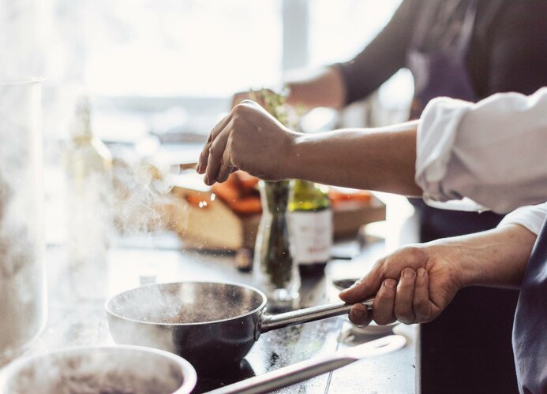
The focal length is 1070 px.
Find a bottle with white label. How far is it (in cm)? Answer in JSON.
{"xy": [310, 227], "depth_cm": 183.8}
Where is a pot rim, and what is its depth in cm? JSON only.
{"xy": [196, 323], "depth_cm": 130.3}
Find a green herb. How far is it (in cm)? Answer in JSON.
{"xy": [275, 207], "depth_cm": 170.9}
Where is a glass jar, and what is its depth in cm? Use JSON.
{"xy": [275, 250], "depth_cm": 170.6}
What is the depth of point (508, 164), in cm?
121.3
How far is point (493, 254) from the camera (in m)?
1.492
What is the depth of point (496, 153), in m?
1.211
